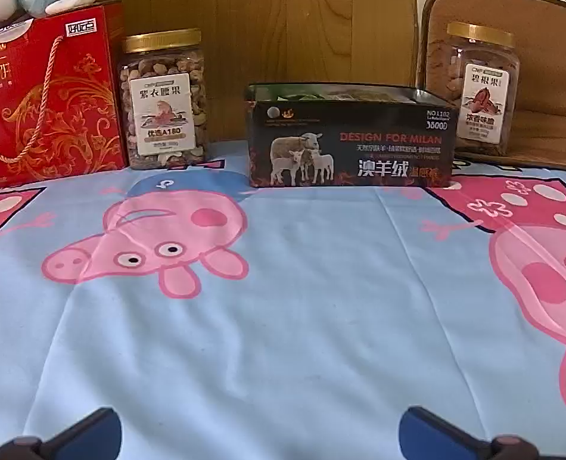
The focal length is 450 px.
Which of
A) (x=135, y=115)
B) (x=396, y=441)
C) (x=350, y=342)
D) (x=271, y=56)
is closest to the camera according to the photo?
(x=396, y=441)

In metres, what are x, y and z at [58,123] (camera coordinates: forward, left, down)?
(0.430, 0.239, -0.124)

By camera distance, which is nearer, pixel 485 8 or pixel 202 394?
pixel 202 394

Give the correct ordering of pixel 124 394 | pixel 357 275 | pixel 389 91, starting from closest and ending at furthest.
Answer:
pixel 124 394
pixel 357 275
pixel 389 91

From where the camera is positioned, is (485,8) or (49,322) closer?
(49,322)

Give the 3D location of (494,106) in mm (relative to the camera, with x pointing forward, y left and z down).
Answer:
(478, -251, -157)

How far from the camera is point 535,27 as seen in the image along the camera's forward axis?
51.5cm

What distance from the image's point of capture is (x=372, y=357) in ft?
0.73

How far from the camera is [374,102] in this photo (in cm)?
37.6

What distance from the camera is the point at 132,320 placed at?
24.5 cm

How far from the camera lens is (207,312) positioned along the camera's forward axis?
252 millimetres

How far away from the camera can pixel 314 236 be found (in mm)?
326

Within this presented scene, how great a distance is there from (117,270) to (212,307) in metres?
0.08

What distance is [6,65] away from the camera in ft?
1.26

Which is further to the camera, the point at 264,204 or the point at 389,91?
the point at 389,91

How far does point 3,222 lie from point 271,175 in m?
0.26

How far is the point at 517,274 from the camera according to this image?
0.942ft

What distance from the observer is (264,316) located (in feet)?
0.82

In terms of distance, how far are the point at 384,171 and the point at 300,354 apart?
232 mm

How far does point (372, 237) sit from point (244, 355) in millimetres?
146

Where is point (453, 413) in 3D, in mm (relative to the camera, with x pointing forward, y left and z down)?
(191, -84, 86)

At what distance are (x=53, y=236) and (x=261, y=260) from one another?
179mm

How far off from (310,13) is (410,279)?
40.0cm
